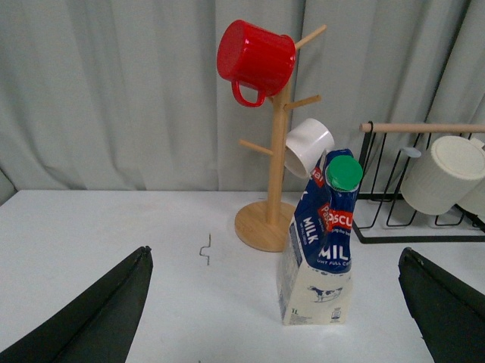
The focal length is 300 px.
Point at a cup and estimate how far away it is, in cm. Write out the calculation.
Position in the image: (256, 57)
Edge pixels: (240, 103), (265, 29)
Size in the image = √((265 - 240)² + (103 - 29)²) = 78 px
True size ≈ 8.3 cm
Distance = focal length · true size / size in the image = 300 · 8.3 / 78 = 31.9 cm
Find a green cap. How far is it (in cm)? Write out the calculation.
Position in the image: (344, 170)
Edge pixels: (328, 165), (360, 180)
Size in the image = √((360 - 328)² + (180 - 165)²) = 35 px
True size ≈ 2.9 cm
Distance = focal length · true size / size in the image = 300 · 2.9 / 35 = 24.9 cm
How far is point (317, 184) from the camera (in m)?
0.33
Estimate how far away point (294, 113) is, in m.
0.49
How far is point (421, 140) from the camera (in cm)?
51.1
